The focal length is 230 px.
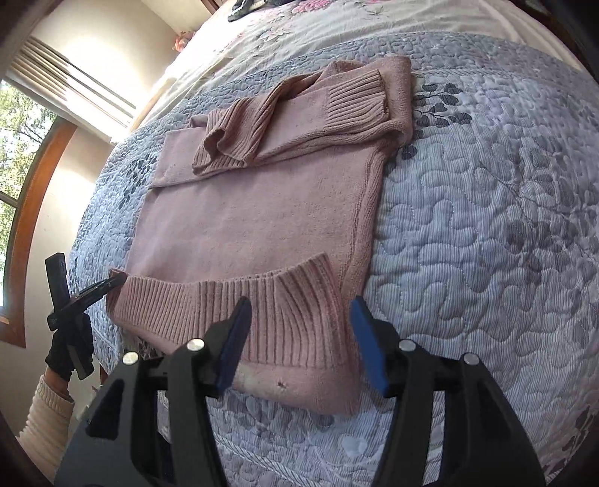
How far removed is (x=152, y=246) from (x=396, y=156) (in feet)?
1.198

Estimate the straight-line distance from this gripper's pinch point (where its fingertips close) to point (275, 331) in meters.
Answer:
0.045

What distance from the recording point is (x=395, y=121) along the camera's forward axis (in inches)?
6.92

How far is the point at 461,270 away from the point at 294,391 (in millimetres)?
147

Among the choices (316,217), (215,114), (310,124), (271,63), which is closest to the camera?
(316,217)

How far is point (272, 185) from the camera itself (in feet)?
0.847

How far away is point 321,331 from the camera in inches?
5.86

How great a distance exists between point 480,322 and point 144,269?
0.419m

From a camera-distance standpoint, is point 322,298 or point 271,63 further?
point 271,63

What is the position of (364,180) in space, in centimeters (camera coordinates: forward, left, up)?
(18.6, -5.5, 5.6)

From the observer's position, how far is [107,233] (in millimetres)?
443

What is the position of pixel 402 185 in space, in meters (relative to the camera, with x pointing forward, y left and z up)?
(0.177, -0.087, 0.051)

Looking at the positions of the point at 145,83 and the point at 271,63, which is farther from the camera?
the point at 145,83

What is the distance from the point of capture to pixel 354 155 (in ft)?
0.688

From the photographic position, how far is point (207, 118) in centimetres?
39.0

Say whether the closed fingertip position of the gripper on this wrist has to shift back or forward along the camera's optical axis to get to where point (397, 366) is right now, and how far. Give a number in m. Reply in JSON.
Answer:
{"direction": "back", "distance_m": 0.060}

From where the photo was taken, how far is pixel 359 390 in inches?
5.80

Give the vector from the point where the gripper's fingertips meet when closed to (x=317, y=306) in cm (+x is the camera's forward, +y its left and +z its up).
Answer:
(2.6, -1.1, -0.5)

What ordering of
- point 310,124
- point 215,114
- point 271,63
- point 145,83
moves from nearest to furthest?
point 310,124, point 215,114, point 271,63, point 145,83

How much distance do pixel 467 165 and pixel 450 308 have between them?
12.1cm

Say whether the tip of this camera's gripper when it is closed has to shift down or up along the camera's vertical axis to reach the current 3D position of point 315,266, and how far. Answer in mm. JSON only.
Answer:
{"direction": "up", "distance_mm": 23}

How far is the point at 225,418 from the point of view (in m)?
0.196

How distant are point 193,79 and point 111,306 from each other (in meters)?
0.701

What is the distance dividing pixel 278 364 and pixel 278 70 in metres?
0.511

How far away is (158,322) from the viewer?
219 mm

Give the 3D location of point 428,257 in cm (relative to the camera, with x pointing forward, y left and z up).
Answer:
(14.9, -9.3, -0.8)

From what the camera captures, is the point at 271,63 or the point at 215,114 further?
the point at 271,63
